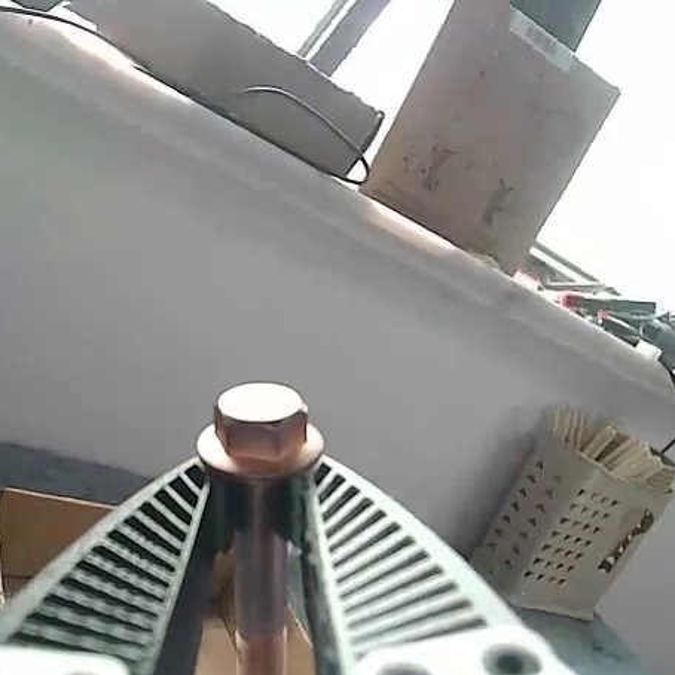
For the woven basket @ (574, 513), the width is 5.3 in.
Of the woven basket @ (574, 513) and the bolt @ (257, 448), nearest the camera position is the bolt.
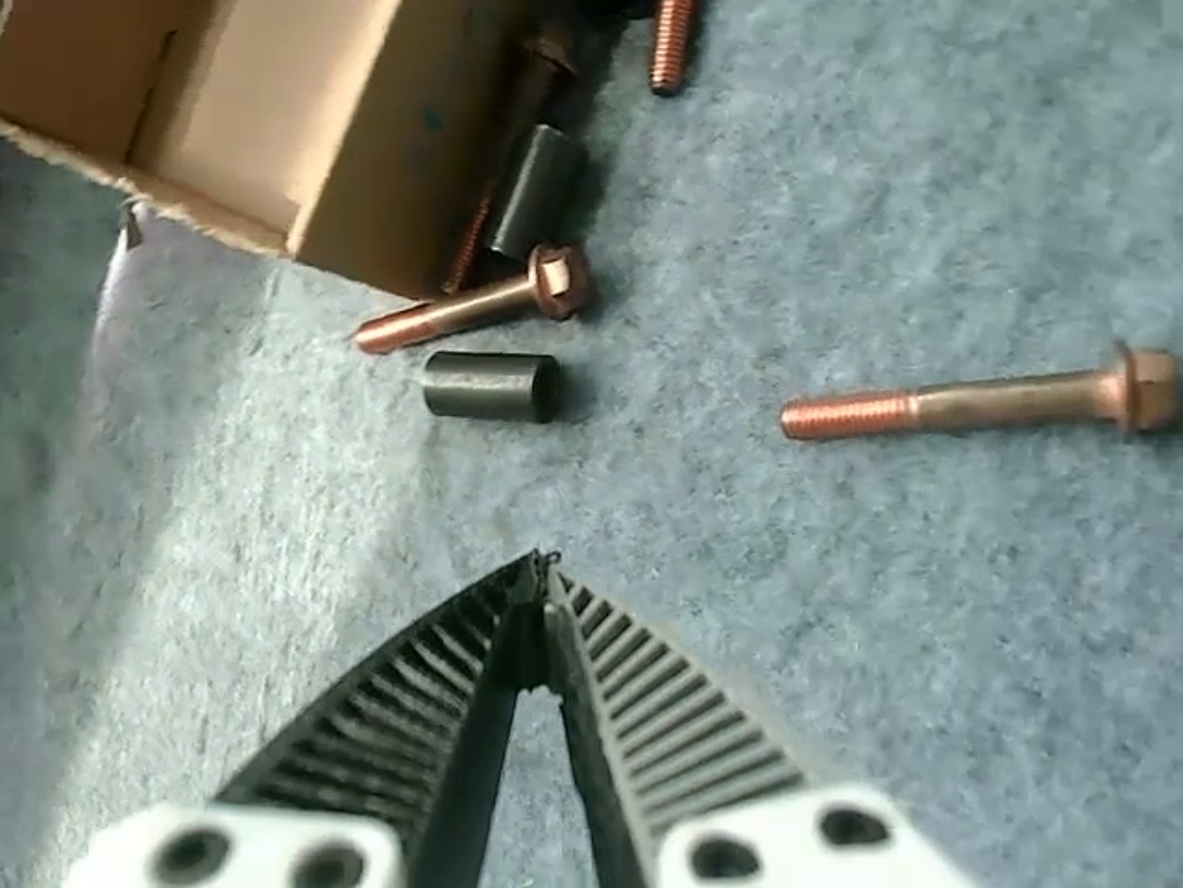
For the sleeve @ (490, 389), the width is 0.7 in.
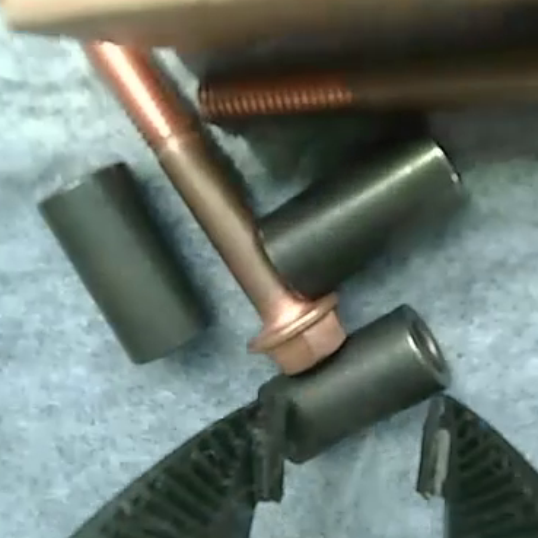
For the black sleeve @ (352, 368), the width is 0.6 in.
